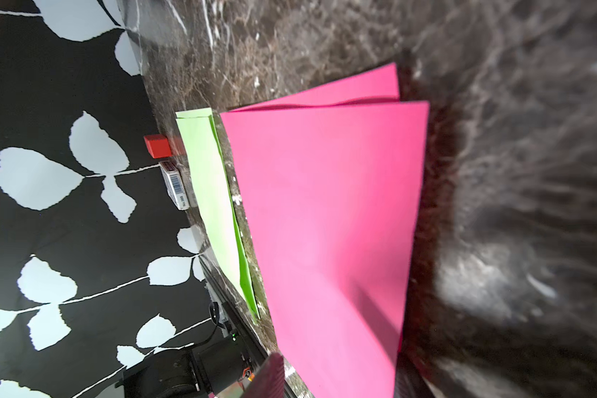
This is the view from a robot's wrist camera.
Looking down from my wrist, is the light green sheet near 195,120 off to my left? Reply YES or NO.
Answer: YES.
Looking down from my wrist, is the barcode near 176,182 off to my left? Reply YES or NO.
Answer: YES.
What forward advance puts the fingertips level with the light green sheet near 195,120 in centimeters? Roughly is fine.
Answer: 19
